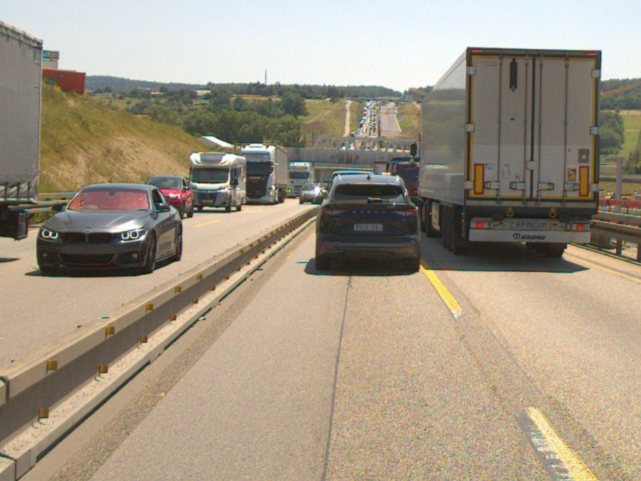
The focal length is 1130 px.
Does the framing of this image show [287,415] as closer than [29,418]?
No

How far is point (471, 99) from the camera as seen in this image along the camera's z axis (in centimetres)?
2083

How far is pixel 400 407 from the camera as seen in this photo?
7681mm

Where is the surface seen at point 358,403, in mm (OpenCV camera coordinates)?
(266, 1073, 7914)

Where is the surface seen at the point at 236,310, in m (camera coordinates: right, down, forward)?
(-0.98, 0.78, 13.54)

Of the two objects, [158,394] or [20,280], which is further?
[20,280]

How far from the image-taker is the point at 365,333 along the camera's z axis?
1127cm

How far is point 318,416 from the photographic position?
24.4 feet

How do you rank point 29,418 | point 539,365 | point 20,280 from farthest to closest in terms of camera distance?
point 20,280 → point 539,365 → point 29,418

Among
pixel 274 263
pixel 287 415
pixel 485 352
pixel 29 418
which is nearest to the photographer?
pixel 29 418

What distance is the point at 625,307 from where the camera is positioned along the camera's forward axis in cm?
1400

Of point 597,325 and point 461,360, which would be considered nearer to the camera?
point 461,360

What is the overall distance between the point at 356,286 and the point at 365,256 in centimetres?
224

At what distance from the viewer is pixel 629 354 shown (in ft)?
33.1

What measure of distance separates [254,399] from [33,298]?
7.21 meters

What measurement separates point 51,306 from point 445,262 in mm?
9478

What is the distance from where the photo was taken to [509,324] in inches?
478

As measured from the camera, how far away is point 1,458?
5.74 m

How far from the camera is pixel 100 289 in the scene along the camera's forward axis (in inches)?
621

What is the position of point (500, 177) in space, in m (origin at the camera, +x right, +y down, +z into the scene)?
(3.40, -1.12, 21.09)

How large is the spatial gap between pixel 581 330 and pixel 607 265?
32.4 feet

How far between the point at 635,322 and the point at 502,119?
908 cm

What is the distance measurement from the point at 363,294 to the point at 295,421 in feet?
26.5
